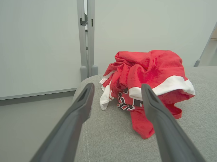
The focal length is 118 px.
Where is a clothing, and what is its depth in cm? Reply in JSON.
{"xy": [149, 72], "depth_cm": 20.7}
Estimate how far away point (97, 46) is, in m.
0.683
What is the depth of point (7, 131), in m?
0.559
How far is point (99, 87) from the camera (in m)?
0.365
